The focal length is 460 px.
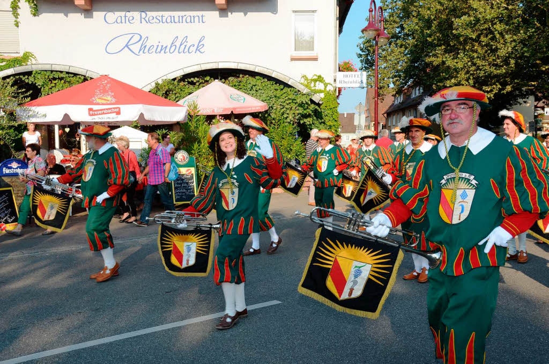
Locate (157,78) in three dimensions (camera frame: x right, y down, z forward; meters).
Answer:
(-4.21, -3.73, 16.52)

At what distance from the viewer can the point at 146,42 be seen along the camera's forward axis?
16.5 meters

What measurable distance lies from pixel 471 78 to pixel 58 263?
20.6m

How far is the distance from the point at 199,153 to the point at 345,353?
9.58 metres

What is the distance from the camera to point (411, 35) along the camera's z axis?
2881cm

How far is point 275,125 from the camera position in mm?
15992

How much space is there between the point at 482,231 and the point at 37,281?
5524mm

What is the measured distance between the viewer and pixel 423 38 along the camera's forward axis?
25406 millimetres

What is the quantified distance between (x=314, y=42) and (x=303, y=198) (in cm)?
637

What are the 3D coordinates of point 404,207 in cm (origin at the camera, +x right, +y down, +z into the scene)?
(87, 17, 308)

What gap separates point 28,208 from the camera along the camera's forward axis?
29.8 feet

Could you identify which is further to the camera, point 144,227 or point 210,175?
point 144,227

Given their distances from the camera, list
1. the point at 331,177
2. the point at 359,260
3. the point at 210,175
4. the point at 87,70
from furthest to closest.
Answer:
the point at 87,70 → the point at 331,177 → the point at 210,175 → the point at 359,260

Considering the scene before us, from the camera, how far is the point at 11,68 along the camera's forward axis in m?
14.6

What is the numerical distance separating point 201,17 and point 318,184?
10.9 metres

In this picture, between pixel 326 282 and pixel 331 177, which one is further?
pixel 331 177

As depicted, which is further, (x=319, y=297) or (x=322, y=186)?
(x=322, y=186)

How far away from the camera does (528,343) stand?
12.7ft

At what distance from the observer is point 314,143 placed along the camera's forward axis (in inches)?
539

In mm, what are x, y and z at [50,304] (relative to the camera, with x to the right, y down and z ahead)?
(-2480, 1351, 5094)

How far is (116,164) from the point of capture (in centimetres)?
588

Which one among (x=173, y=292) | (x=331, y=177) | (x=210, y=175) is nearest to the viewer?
(x=210, y=175)

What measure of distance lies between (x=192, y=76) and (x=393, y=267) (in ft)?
48.3
